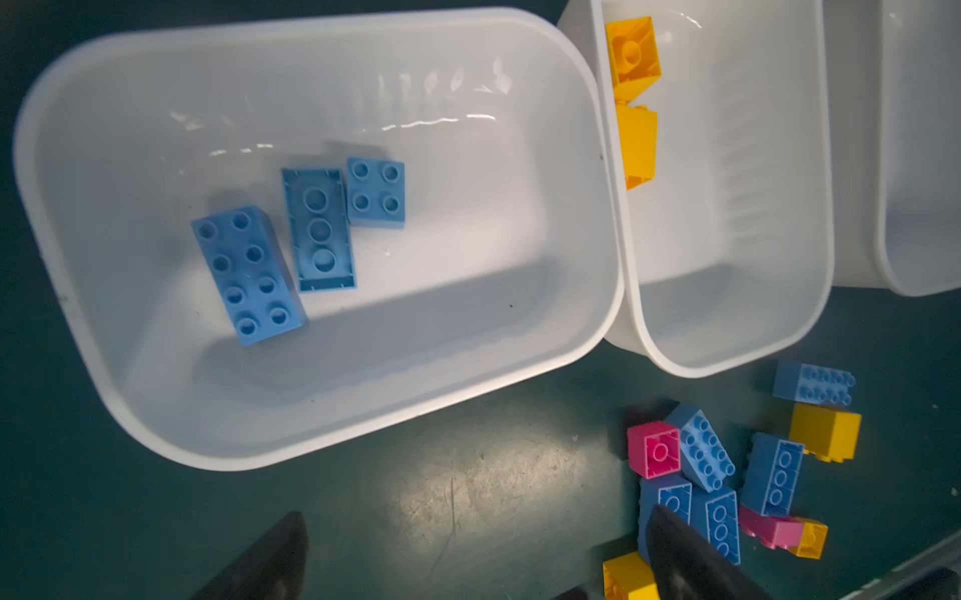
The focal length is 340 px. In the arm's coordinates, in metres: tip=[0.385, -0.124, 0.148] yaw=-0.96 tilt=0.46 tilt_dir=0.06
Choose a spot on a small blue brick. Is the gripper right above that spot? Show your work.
Small blue brick: pixel (375, 178)
Spot straight below the gripper: (419, 394)
Error right in the image ~ -0.024 m
Error up in the image ~ 0.121 m
Image right, in the arm's axes = (cos(yaw), sin(yaw)) = (cos(-0.96), sin(-0.96)) = (0.574, -0.819)
Image up, in the arm's axes = (-sin(yaw), cos(yaw)) = (0.819, 0.574)
Move = error right * image right + error up * image up = -0.024 * (0.574, -0.819) + 0.121 * (0.819, 0.574) = (0.085, 0.089) m
Target = tip + move = (0.385, -0.124) + (0.085, 0.089) = (0.470, -0.035) m
Distance to move = sqrt(0.085**2 + 0.089**2) = 0.123 m
Lined up (within 0.02 m)? 0.123 >= 0.02, so no
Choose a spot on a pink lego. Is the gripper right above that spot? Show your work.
Pink lego: pixel (652, 438)
Spot straight below the gripper: (419, 394)
Error right in the image ~ 0.177 m
Error up in the image ~ -0.042 m
Image right, in the arm's axes = (cos(yaw), sin(yaw)) = (cos(-0.96), sin(-0.96)) = (0.574, -0.819)
Image up, in the arm's axes = (-sin(yaw), cos(yaw)) = (0.819, 0.574)
Move = error right * image right + error up * image up = 0.177 * (0.574, -0.819) + (-0.042) * (0.819, 0.574) = (0.067, -0.169) m
Target = tip + move = (0.385, -0.124) + (0.067, -0.169) = (0.452, -0.293) m
Distance to move = sqrt(0.067**2 + (-0.169)**2) = 0.182 m
Lined up (within 0.02 m)? 0.182 >= 0.02, so no
